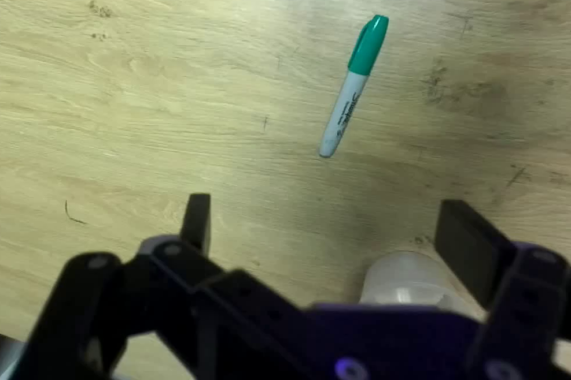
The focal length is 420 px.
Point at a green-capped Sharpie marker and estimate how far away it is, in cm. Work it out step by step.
Position in the image: (352, 88)
Opposite edges: (325, 157), (380, 15)
Span in the image = √((380 - 325)² + (157 - 15)²) = 152 px
Actual span ≈ 14.1 cm
Depth = focal length · actual span / span in the image = 420 · 14.1 / 152 = 39.0 cm
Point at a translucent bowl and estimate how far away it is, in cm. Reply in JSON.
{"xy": [405, 279], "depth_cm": 41.5}
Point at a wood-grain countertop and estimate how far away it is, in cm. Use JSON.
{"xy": [65, 138], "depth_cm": 50.5}
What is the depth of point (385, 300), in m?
0.415
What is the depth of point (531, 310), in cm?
8.7
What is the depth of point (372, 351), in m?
0.081
